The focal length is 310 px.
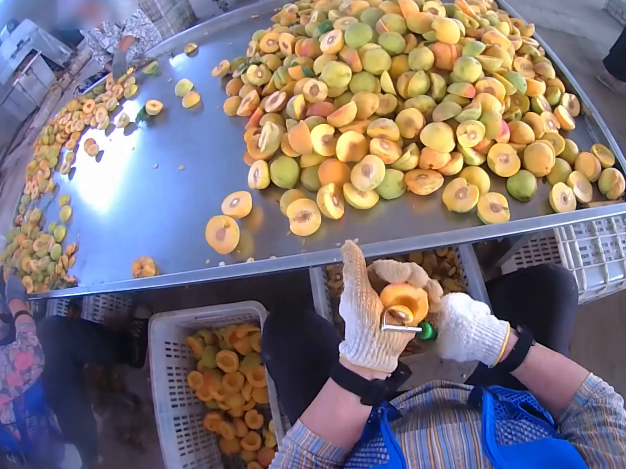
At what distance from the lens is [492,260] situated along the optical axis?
2.642ft

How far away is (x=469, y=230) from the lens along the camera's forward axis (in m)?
0.435

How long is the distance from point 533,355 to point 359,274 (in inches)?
9.52

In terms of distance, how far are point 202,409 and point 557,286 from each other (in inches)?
37.80

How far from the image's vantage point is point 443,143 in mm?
490

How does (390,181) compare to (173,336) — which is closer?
(390,181)

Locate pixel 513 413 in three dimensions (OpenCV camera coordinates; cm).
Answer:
(22.1, 20.7, 24.8)

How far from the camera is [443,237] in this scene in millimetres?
447

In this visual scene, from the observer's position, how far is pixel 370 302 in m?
0.312

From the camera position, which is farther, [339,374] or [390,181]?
[390,181]

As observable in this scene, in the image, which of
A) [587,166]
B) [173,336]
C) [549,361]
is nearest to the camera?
[549,361]

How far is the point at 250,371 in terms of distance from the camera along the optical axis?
0.758m

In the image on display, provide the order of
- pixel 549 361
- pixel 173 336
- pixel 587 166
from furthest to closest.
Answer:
pixel 173 336
pixel 587 166
pixel 549 361

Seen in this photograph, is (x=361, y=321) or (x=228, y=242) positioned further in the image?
(x=228, y=242)

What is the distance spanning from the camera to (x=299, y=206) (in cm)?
53.9

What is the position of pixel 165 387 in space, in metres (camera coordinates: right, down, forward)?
(-0.407, 0.396, 0.673)

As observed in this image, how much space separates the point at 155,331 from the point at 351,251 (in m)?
0.643

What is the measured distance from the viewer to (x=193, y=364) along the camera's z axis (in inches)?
32.62

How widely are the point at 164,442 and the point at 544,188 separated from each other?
3.519ft

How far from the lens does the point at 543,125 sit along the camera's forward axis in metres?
0.477

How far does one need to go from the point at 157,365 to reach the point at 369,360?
2.099ft

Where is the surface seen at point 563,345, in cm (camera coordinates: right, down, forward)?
(39.3, 18.0, 34.3)

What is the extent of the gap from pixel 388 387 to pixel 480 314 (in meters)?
0.144
